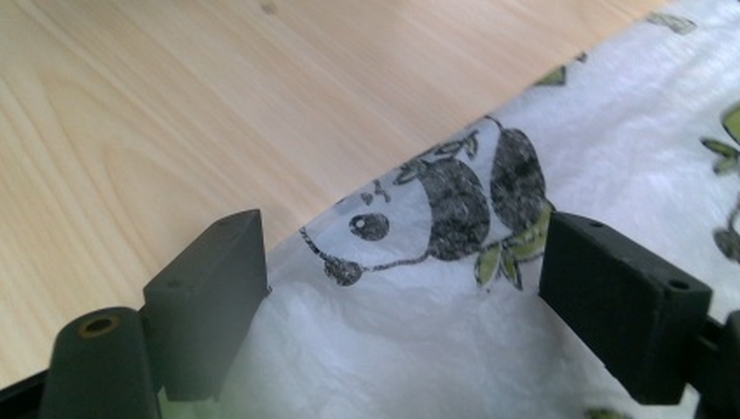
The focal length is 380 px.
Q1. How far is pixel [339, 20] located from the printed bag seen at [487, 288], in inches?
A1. about 4.8 in

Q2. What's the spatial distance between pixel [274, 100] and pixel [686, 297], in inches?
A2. about 5.0 in

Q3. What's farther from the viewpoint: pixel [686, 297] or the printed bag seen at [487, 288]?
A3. the printed bag seen at [487, 288]

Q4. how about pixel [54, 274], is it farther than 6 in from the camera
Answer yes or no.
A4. no

